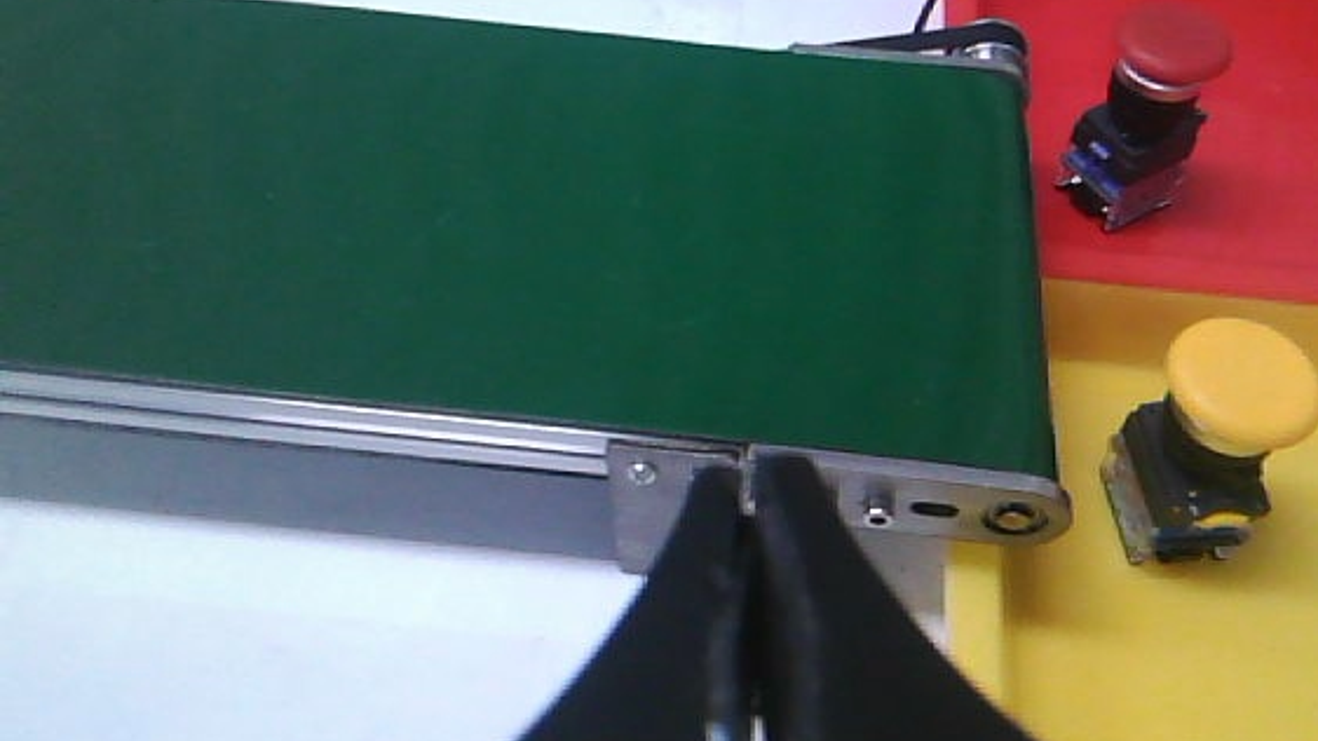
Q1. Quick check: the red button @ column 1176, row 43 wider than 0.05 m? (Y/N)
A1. N

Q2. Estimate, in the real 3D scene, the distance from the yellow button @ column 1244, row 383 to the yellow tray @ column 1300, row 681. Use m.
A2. 0.092 m

